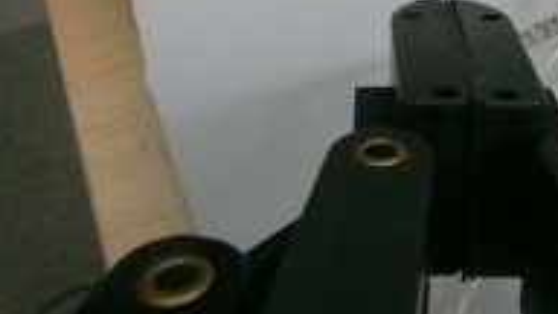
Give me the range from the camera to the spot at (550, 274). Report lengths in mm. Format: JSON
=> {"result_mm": 76}
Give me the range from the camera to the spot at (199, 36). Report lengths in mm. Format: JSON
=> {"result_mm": 147}
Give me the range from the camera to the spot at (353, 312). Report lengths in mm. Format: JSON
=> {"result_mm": 56}
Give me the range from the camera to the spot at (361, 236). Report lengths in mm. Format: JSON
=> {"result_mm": 65}
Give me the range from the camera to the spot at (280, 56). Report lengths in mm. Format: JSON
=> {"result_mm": 144}
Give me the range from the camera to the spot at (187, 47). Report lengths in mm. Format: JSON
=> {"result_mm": 146}
